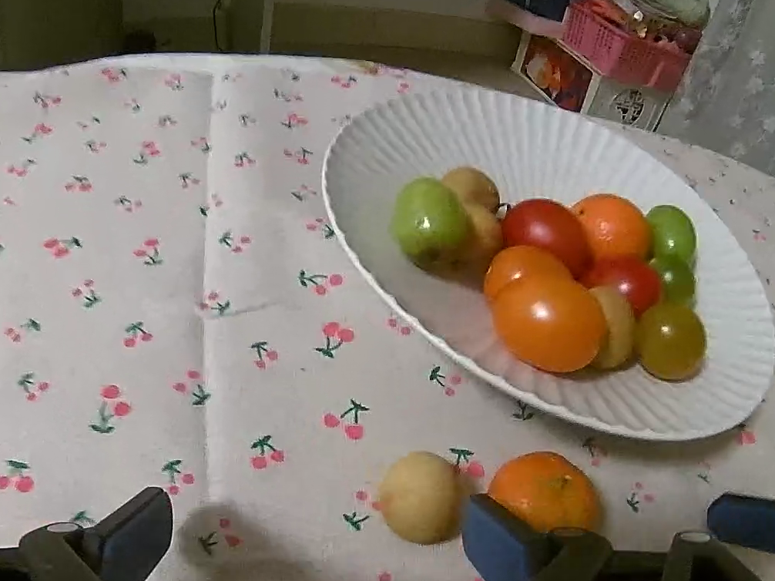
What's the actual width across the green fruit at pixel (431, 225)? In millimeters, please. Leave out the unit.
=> 29
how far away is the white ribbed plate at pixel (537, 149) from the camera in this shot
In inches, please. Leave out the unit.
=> 10.7
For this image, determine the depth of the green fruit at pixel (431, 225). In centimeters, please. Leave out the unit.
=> 19.3
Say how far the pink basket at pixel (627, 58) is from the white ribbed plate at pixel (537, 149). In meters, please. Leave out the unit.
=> 0.961
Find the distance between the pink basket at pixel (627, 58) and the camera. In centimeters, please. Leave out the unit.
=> 90.7
